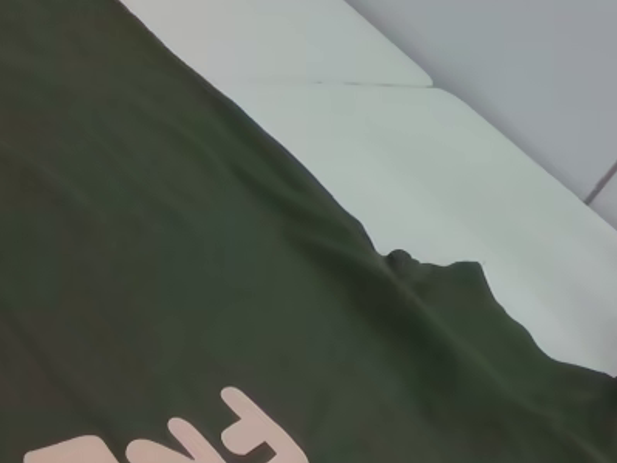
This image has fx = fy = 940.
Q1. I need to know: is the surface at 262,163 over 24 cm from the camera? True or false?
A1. true

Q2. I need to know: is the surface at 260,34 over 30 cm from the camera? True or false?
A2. true

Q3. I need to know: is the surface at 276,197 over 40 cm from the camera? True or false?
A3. true

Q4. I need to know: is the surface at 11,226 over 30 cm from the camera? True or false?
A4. true

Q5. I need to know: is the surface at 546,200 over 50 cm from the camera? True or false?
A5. true

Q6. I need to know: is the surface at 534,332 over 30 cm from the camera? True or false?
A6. true

